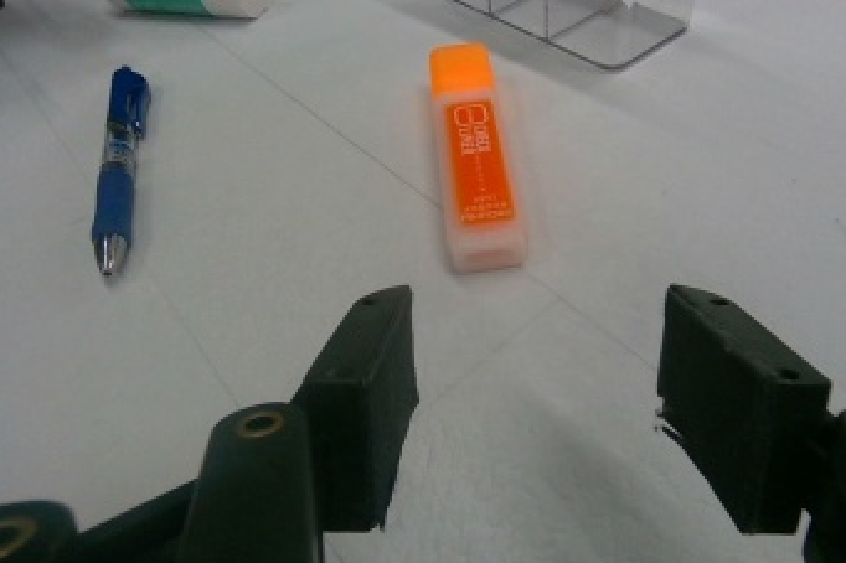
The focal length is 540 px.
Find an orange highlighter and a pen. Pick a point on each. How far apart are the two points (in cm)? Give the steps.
Orange highlighter: pixel (485, 226), depth ≈ 17.0 cm
Pen: pixel (130, 97), depth ≈ 24.9 cm
Gap across the image ≈ 18.0 cm
Depth gap = 24.9 - 17.0 = 7.9 cm
Distance = √(gap across the image² + depth gap²) = √(18.0² + 7.9²) = 19.7 cm
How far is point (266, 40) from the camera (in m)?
0.291
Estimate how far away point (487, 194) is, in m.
0.177
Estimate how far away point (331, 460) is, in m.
0.071
